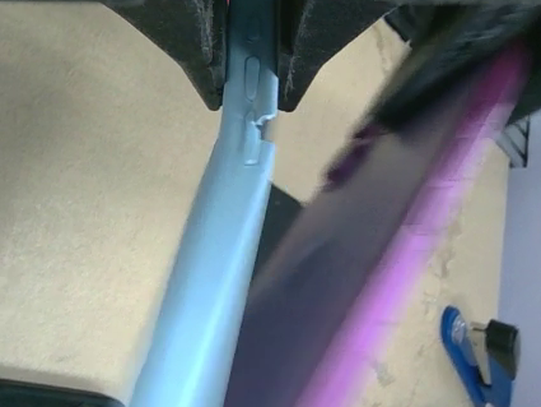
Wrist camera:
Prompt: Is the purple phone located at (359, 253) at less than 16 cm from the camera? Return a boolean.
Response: True

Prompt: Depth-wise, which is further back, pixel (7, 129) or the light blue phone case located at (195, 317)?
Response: Farther: pixel (7, 129)

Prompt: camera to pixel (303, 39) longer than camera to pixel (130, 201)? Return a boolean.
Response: False

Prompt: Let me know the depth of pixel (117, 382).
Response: The camera is 23.5 cm from pixel (117, 382).

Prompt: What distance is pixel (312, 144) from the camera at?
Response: About 34.4 cm.

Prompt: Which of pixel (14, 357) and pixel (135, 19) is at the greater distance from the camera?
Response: Pixel (14, 357) is further.

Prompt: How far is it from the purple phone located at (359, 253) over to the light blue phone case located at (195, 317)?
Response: Around 3.6 cm.

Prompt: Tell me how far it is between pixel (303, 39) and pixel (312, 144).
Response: Around 25.3 cm.

